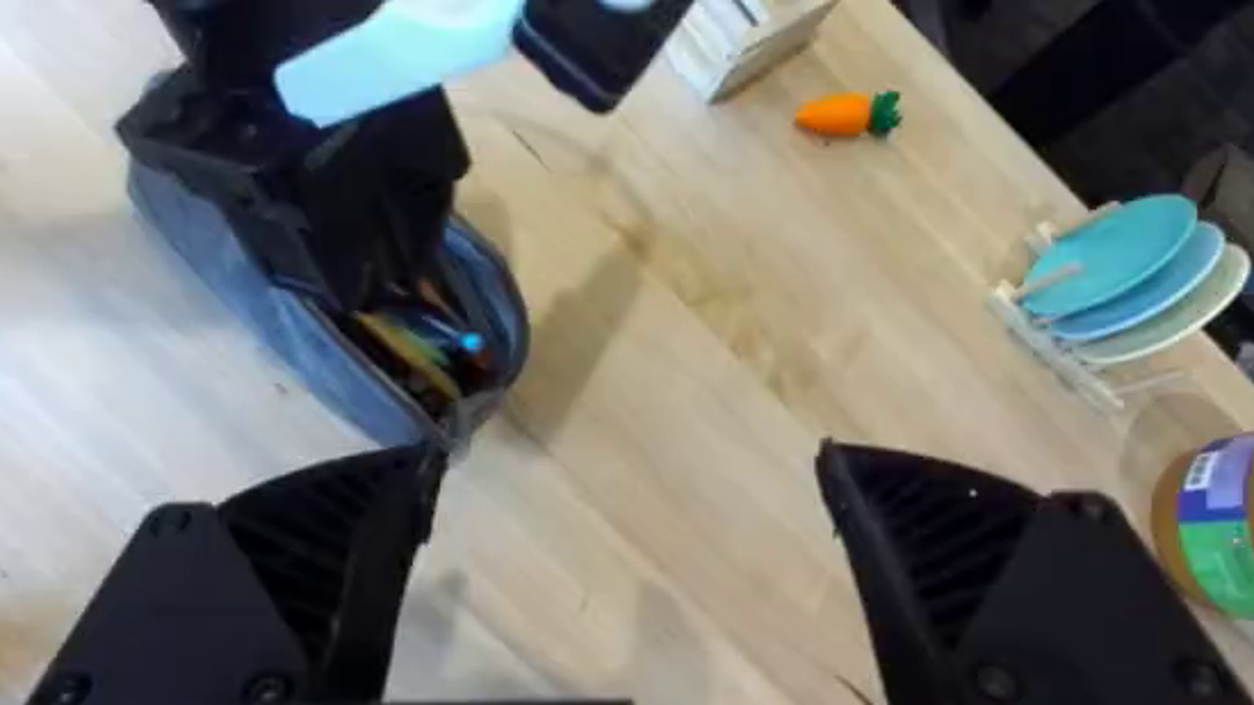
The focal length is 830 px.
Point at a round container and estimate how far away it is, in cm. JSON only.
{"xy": [1252, 514], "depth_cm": 52.3}
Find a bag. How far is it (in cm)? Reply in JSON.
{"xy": [318, 343], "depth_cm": 40.7}
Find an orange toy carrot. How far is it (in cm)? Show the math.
Position in the image: (847, 112)
Endpoints: (796, 114), (899, 114)
Apparent span = 899 - 796 = 103 px
True span ≈ 7.6 cm
Depth = focal length · true span / apparent span = 830 · 7.6 / 103 = 61.2 cm
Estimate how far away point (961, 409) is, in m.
0.581
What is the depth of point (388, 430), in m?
0.431
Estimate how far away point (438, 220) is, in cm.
35.1
